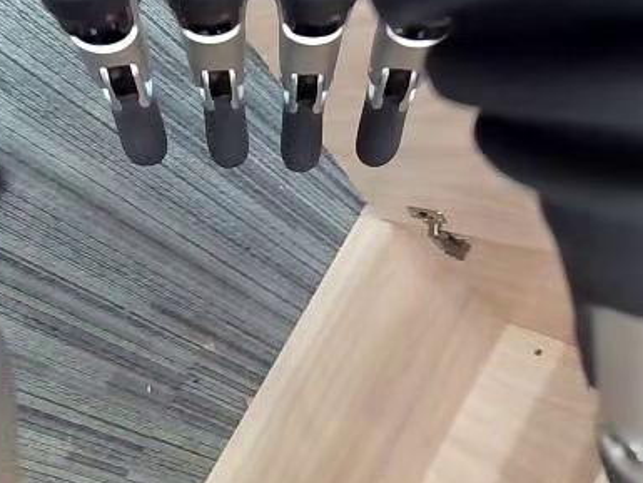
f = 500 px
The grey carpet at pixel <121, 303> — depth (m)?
~0.625 metres
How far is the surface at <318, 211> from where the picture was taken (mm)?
~768 millimetres
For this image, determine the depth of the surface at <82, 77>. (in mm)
~558 millimetres
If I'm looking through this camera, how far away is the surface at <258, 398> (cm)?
~74.7 centimetres
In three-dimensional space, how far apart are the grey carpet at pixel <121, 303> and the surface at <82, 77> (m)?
~0.272 metres
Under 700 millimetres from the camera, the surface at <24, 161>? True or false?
True
